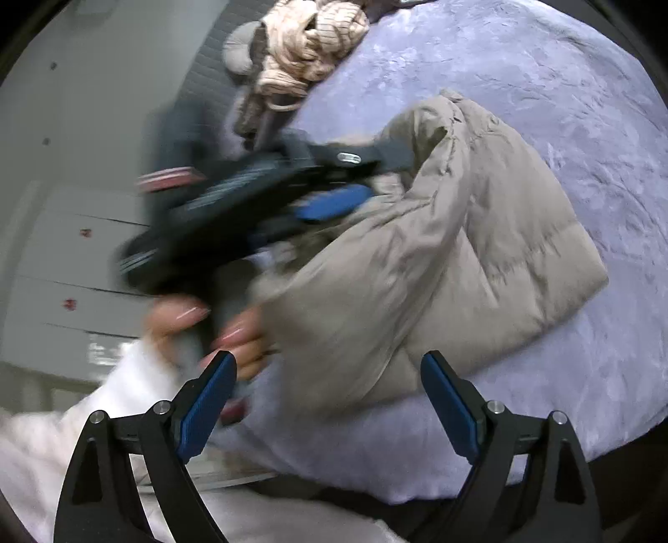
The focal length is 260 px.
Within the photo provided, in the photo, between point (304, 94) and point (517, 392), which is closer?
point (517, 392)

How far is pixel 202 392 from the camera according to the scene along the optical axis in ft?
0.253

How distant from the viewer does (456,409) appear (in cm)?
7.1

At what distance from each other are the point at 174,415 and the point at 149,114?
2.053m

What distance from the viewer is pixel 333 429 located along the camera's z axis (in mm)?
266

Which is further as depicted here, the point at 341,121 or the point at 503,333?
the point at 341,121

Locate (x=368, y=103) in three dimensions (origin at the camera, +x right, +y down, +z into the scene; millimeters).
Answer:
(68, -297, 353)

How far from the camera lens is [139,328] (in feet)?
4.825

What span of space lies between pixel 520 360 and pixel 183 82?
195.8 centimetres

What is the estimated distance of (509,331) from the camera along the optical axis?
130mm

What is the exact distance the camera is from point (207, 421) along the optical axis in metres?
0.075

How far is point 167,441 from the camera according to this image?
2.02 inches

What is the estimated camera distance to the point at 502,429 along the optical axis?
0.053m

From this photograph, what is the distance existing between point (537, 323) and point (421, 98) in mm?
310

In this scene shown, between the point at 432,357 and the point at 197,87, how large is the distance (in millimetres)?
1866

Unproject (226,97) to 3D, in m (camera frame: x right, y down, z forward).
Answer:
(-0.653, -1.158, 1.228)

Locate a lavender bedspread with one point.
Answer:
[584, 125]

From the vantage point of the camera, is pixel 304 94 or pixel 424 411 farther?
pixel 304 94
